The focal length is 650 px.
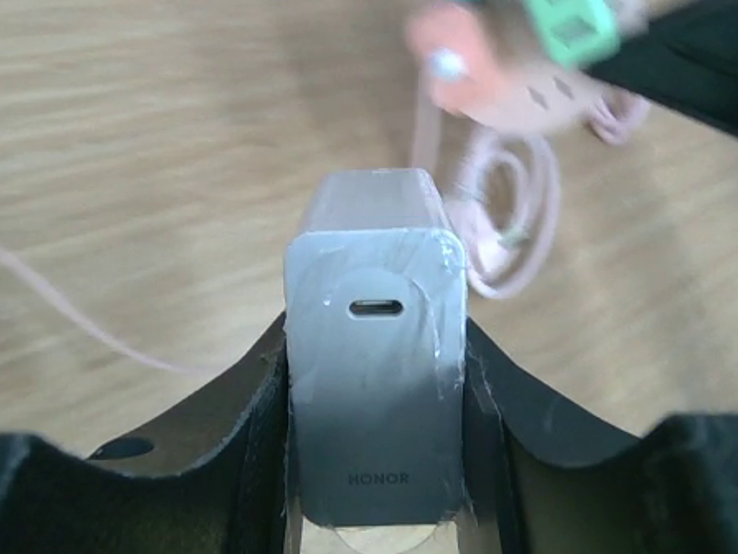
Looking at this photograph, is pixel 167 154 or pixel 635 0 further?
pixel 167 154

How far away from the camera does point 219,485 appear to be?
2.62 inches

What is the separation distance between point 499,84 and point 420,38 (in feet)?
0.139

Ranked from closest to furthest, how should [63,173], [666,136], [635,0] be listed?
1. [635,0]
2. [63,173]
3. [666,136]

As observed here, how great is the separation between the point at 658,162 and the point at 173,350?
408 millimetres

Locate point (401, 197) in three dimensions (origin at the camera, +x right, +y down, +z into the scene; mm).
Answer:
(6, -16, 127)

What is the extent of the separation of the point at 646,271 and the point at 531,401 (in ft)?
1.441

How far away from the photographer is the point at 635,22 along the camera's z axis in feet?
0.869

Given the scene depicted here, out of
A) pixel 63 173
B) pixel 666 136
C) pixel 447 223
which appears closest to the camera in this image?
pixel 447 223

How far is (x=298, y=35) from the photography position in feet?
1.237

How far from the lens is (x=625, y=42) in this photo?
0.263 meters

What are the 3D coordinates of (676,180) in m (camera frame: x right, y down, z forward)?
(0.256, -0.080, 0.524)

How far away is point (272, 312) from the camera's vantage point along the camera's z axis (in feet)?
1.125

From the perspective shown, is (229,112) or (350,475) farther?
(229,112)

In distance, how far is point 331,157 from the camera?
0.374m

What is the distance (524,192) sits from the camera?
0.441 metres

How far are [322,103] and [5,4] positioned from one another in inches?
6.45

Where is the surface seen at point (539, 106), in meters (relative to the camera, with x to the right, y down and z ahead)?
(0.078, -0.077, 0.288)

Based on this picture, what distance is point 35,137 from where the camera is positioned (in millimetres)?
302

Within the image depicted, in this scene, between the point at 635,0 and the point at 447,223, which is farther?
the point at 635,0

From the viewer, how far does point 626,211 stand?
0.489 metres

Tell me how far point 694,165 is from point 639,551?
1.877ft

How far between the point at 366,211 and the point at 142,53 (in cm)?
26.6
